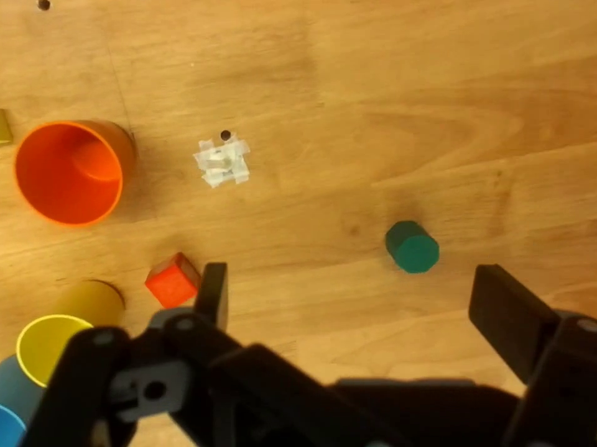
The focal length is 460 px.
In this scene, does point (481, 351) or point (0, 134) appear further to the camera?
point (481, 351)

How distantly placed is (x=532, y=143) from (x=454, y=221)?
0.10 metres

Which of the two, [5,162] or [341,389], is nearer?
[341,389]

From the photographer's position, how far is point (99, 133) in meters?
0.31

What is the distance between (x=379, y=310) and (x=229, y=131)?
0.23 meters

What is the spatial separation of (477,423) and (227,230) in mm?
357

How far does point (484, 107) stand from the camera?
41.2 cm

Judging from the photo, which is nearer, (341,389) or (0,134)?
(341,389)

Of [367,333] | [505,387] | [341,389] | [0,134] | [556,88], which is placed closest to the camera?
[341,389]

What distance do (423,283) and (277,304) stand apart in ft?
0.48

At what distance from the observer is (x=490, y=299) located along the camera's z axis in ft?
0.50

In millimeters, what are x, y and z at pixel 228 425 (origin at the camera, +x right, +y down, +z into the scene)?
(-15, 43, 97)

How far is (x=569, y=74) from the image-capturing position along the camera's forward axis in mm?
410

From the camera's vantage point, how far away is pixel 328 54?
0.38 metres

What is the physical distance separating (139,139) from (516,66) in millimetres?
328

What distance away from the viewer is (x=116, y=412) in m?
0.10

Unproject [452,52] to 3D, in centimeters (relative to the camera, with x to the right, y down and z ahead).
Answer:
(12.7, -14.3, 39.3)

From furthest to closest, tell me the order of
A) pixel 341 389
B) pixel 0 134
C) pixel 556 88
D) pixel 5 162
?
pixel 556 88, pixel 5 162, pixel 0 134, pixel 341 389

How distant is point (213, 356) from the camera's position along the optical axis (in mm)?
100

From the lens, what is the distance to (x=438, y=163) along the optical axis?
425 mm

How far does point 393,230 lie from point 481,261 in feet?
0.33

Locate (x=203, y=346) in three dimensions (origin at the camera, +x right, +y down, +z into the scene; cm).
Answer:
(-2.2, 2.9, 10.4)

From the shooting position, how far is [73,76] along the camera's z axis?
368mm
